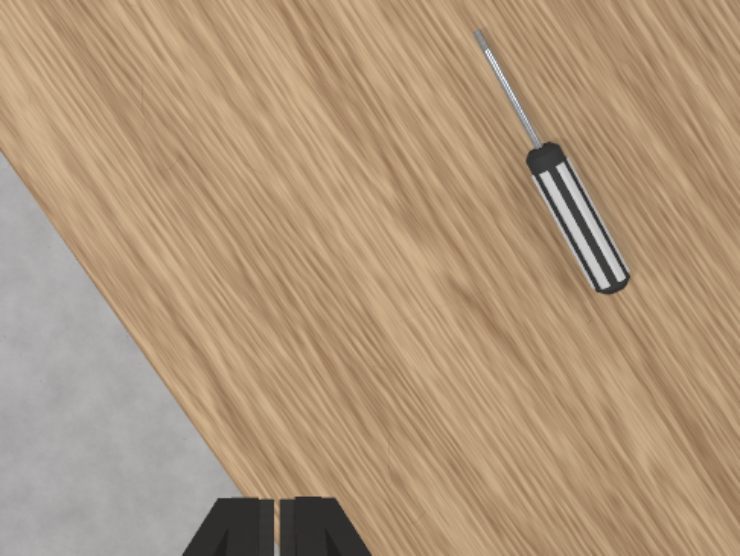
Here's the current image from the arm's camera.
[request] Along the approach vector, what's the offset from the TCP to the screwdriver, in inches?
[reply] About 10.9 in, forward only.
[request] What's the sideways correction so the jaws line up with the spot at pixel <122, 110>, in inches?
[reply] 2.9 in to the left.
[request] Gripper needs to face the spot at pixel <529, 133>. What's the shift across and up/down, in inches?
[reply] 4.6 in to the right and 0.0 in up, roughly.
